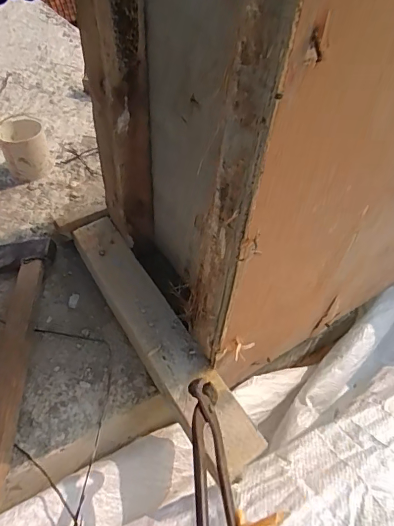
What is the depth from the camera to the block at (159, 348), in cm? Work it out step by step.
Edges: (78, 227), (247, 466)
Actual span across the line of sight ≈ 35.7 cm
Span in the image = √((247 − 78)² + (466 − 227)²) = 293 px
Focal length ≈ 390 px
Depth = focal length × actual span / span in the image = 390 × 35.7 / 293 = 47.5 cm
